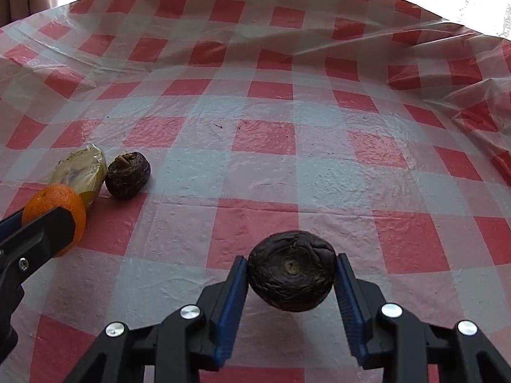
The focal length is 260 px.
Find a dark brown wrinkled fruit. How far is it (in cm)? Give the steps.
Location: (292, 266)
Endpoints: (247, 264), (333, 276)
Size in pixels = √((333 − 247)² + (276 − 264)²) = 87 px
Actual size ≈ 3.9 cm
Distance = focal length × actual size / size in pixels = 260 × 3.9 / 87 = 11.7 cm
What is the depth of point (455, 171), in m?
0.252
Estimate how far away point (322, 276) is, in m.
0.109
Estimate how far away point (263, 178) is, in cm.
20.2
